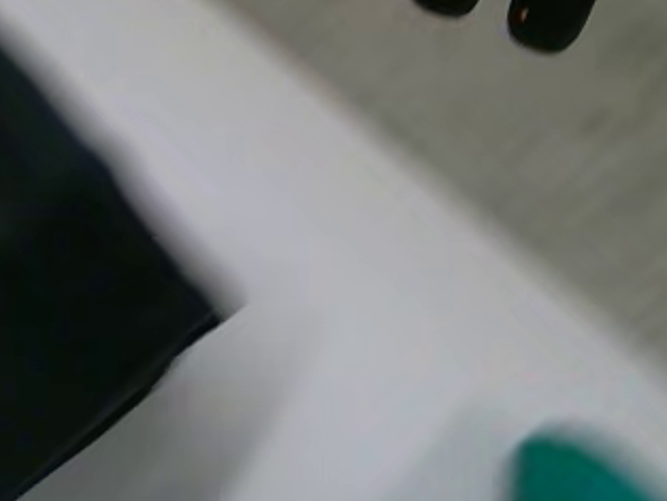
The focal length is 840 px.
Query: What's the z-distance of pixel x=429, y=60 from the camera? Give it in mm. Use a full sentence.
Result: The depth of pixel x=429, y=60 is 606 millimeters.
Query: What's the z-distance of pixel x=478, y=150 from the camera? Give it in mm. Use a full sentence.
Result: The depth of pixel x=478, y=150 is 621 millimeters.
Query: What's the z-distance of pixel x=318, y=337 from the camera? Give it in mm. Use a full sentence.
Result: The depth of pixel x=318, y=337 is 372 millimeters.
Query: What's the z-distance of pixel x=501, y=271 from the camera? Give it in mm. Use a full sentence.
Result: The depth of pixel x=501, y=271 is 573 millimeters.
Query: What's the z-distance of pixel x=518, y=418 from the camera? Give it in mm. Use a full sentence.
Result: The depth of pixel x=518, y=418 is 435 millimeters.
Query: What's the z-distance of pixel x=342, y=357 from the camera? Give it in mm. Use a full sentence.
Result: The depth of pixel x=342, y=357 is 375 millimeters.
